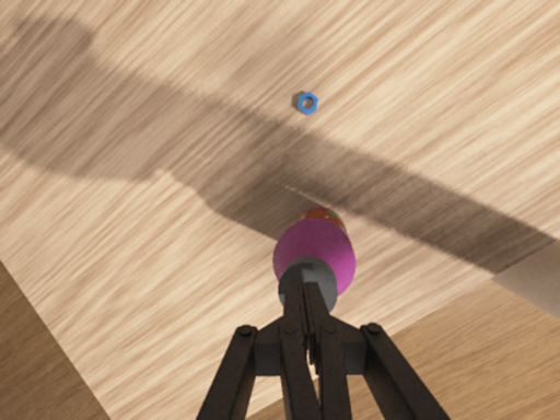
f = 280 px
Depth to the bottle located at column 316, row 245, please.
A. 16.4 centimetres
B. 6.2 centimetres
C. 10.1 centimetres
A
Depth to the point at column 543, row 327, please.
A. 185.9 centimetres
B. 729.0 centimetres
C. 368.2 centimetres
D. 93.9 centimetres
D
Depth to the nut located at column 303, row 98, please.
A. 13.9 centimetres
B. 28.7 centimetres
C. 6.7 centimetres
B
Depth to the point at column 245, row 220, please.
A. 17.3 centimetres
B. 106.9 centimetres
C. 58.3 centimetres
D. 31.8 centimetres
D
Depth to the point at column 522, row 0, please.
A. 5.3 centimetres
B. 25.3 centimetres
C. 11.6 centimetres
B
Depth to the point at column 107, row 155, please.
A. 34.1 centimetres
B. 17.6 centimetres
A
